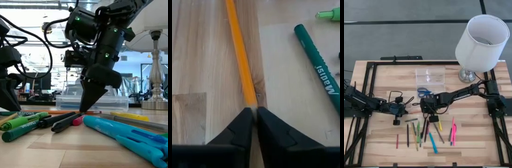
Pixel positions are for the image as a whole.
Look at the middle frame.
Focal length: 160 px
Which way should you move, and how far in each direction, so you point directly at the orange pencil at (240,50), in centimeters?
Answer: left by 1.1 centimeters, up by 3.8 centimeters
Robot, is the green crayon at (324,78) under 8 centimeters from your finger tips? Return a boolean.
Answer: true
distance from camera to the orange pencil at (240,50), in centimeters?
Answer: 13.0 centimeters
